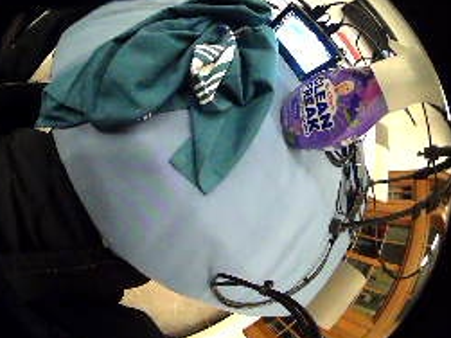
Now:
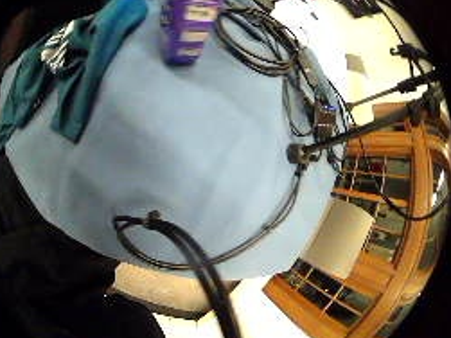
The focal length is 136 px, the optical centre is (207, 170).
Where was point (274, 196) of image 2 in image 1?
[315, 257]
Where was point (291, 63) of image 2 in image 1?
[350, 158]
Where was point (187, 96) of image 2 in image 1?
[296, 177]
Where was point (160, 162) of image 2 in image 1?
[269, 228]
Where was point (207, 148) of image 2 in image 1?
[296, 221]
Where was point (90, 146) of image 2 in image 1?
[218, 202]
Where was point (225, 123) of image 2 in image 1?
[309, 202]
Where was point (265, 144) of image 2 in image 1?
[322, 219]
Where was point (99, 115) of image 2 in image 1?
[233, 174]
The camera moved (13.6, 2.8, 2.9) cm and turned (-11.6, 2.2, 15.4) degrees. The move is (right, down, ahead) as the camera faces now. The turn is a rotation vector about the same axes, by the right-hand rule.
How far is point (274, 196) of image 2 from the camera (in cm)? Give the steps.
Match in image 1: (315, 257)
Lens distortion: too large to triangulate
Depth ≈ 19.0 cm
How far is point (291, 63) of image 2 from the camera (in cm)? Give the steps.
Match in image 1: (350, 158)
Lens distortion: too large to triangulate
Depth ≈ 16.3 cm
